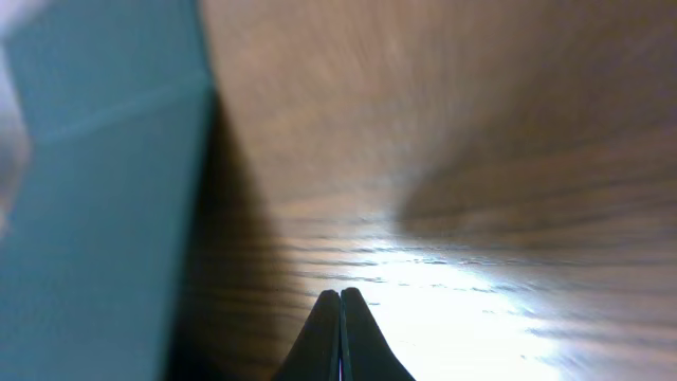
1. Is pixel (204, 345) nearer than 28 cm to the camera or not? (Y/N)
Y
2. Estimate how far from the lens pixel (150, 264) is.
13 cm
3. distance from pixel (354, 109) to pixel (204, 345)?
15 cm
